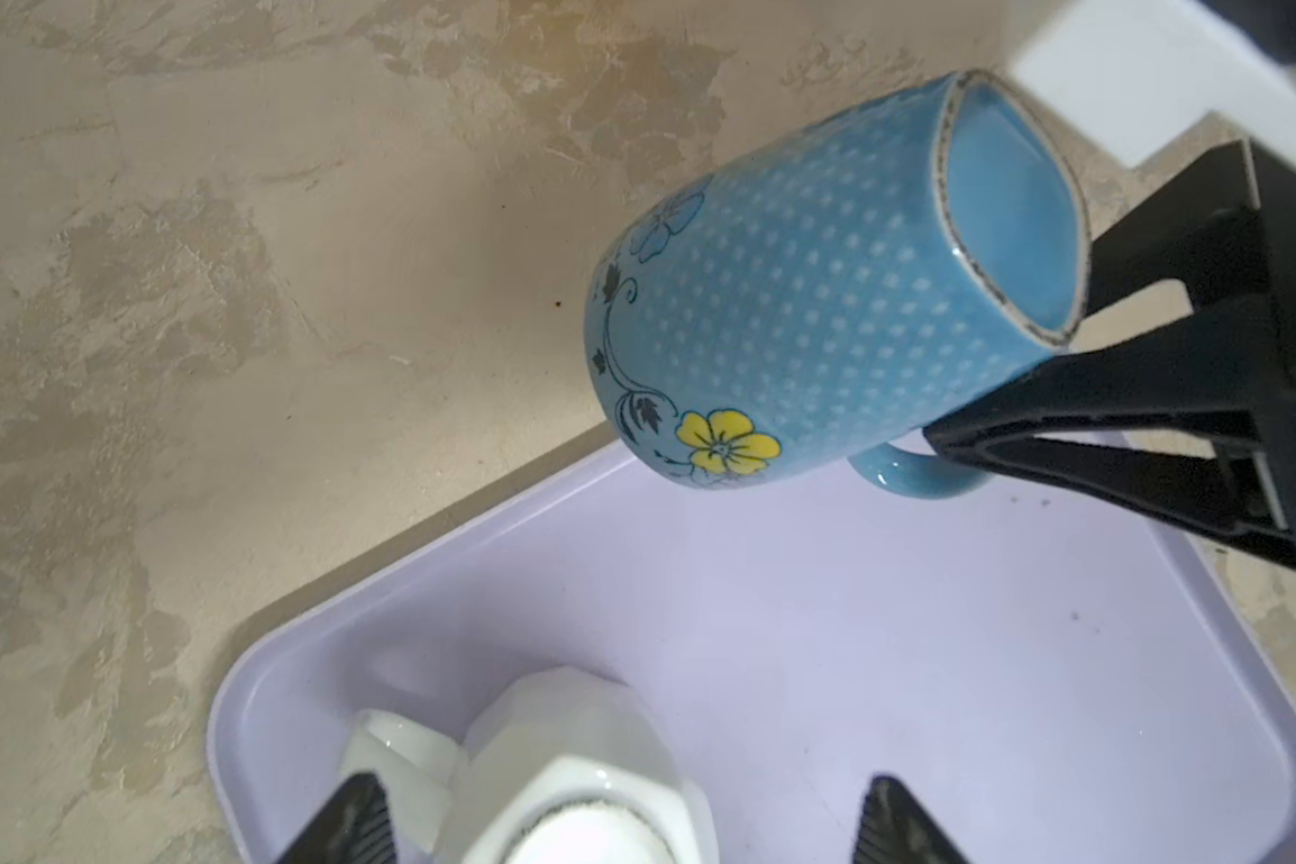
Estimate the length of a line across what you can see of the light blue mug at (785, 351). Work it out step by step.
Actual span ≈ 10.2 cm
Endpoints: (615, 426), (1085, 222)
Span in the image = √((1085 - 615)² + (426 - 222)²) = 512 px
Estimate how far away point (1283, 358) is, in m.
0.125
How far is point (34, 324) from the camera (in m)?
0.293
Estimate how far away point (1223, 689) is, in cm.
31.7
